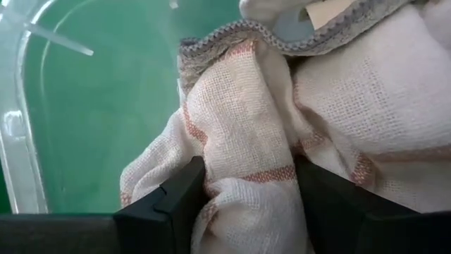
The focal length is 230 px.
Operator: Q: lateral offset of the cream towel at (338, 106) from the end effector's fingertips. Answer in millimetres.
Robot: right 32
